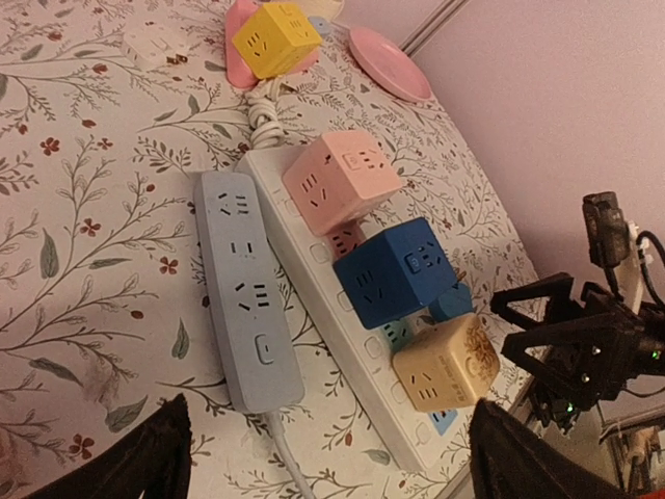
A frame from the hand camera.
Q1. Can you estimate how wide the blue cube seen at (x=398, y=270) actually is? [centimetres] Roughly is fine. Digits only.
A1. 8

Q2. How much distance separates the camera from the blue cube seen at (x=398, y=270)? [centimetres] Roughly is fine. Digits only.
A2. 23

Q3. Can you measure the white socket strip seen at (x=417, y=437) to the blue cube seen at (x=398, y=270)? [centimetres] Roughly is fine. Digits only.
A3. 14

